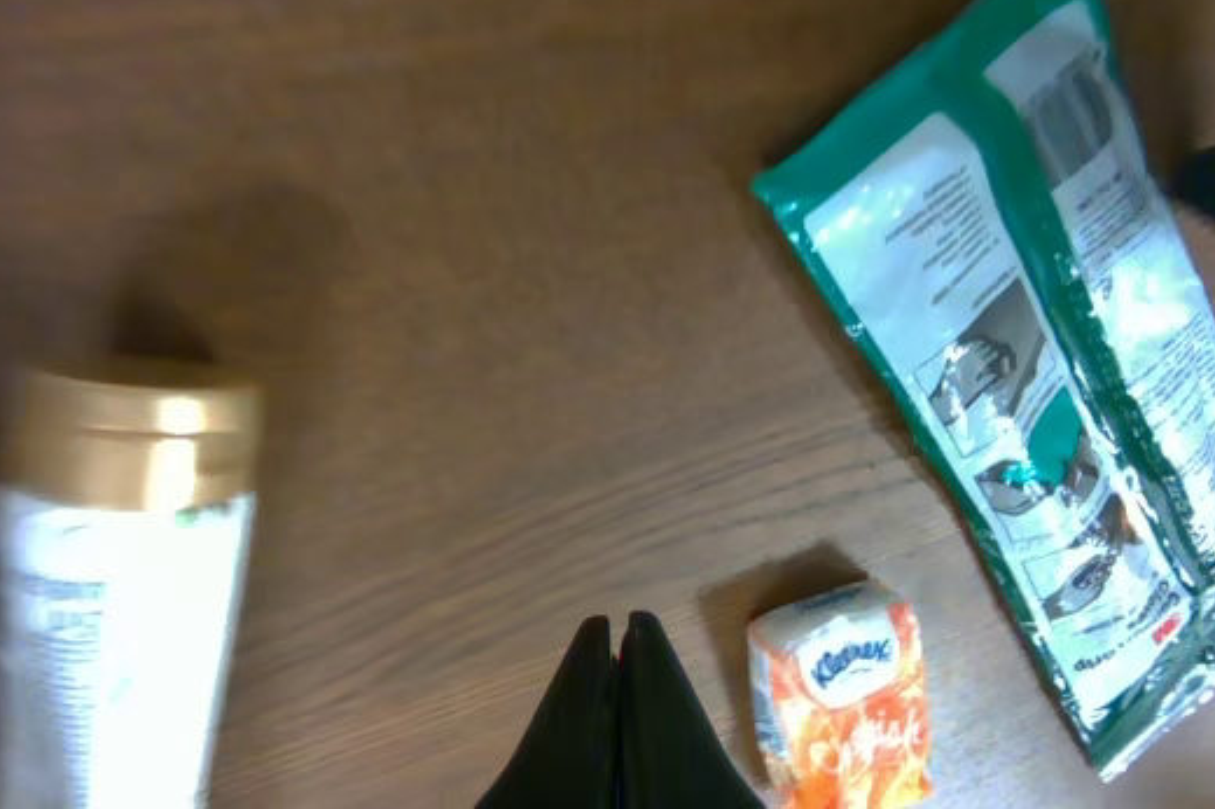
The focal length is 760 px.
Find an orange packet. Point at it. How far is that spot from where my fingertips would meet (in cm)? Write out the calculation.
Where the fingertips would meet: pixel (617, 658), depth ≈ 9.5 cm
Orange packet: pixel (835, 644), depth ≈ 24.4 cm
Ahead = object depth − fingertip depth = 24.4 − 9.5 = 14.9 cm
Right of the fingertips ≈ 6.9 cm
Down from the fingertips ≈ 4.8 cm
Straight-line distance = √(ahead² + right² + down²) = √(14.9² + 6.9² + 4.8²) = 17.1 cm
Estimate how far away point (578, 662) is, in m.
0.080
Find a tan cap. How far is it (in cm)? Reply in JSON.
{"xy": [134, 438], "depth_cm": 15.5}
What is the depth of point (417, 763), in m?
0.232
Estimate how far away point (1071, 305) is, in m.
0.261
